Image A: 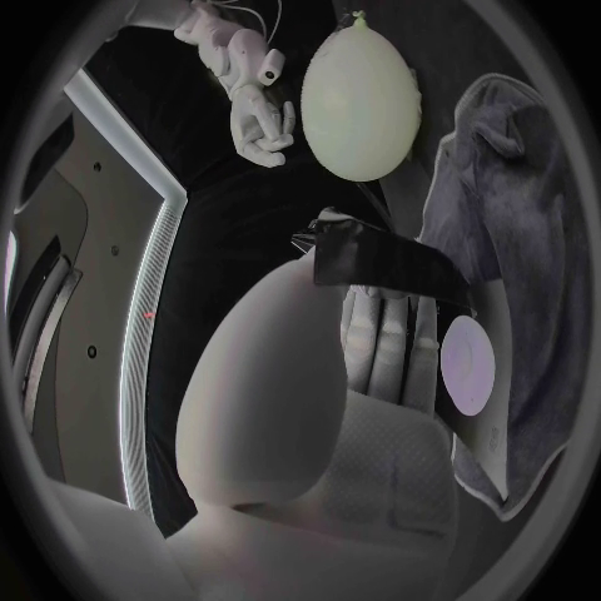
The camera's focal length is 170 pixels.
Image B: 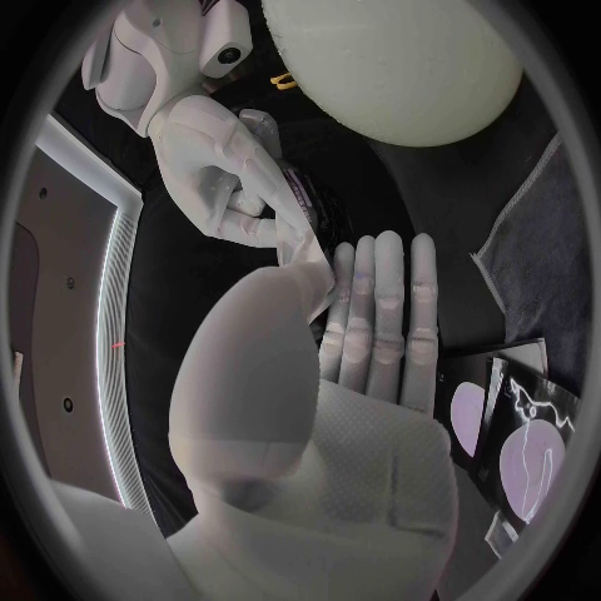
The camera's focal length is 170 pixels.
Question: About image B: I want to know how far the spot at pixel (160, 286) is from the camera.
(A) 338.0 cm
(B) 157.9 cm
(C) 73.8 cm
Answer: (C)

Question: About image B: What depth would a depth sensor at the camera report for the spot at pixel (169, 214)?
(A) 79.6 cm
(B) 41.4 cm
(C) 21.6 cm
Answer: (A)

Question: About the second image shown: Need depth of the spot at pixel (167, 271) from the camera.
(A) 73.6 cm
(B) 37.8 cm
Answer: (A)

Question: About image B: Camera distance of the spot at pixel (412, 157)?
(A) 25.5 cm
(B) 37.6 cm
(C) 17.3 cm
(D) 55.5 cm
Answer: (C)

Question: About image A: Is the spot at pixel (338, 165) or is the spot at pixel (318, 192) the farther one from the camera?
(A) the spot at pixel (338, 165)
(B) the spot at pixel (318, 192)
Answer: (B)

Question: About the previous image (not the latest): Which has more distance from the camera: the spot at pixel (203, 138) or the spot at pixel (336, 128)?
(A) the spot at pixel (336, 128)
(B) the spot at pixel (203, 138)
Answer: (B)

